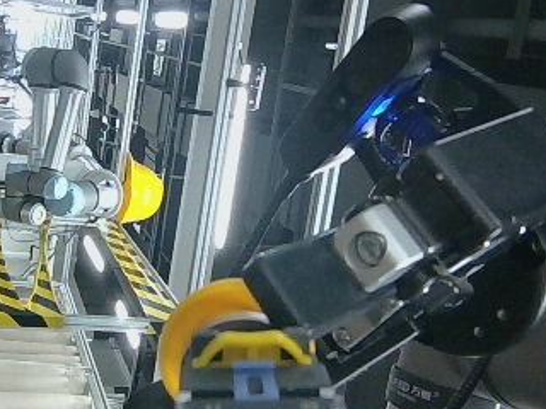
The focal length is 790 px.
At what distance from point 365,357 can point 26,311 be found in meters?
1.67

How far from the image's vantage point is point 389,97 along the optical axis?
12.30 inches

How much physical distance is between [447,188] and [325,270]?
0.04m

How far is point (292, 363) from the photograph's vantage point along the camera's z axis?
15.8 cm

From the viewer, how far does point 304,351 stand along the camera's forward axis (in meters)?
0.16

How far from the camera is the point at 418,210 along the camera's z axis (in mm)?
214

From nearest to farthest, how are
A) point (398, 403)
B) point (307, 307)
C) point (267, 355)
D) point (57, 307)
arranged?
point (267, 355) → point (307, 307) → point (398, 403) → point (57, 307)

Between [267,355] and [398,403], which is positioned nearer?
[267,355]

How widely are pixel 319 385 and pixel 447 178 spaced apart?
8.6cm

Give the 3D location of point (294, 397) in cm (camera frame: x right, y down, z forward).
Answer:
(0.4, 3.3, 13.9)

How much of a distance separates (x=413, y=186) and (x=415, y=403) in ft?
0.93

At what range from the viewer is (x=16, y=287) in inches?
79.85

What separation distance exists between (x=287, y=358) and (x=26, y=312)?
1711 mm

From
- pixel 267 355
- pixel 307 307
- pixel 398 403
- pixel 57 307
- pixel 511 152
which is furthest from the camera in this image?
pixel 57 307

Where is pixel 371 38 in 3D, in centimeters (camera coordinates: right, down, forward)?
(3.8, -6.5, 31.2)

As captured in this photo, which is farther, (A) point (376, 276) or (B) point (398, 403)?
(B) point (398, 403)

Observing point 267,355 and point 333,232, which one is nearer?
point 267,355

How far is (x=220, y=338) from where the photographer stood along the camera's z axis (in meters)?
0.16

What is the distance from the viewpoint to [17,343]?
10.186 feet

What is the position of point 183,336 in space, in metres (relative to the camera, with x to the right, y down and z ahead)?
(-0.021, 0.032, 0.189)

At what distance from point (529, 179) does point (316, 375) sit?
104 millimetres

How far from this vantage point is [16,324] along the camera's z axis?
1748 mm

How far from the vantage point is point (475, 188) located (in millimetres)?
211
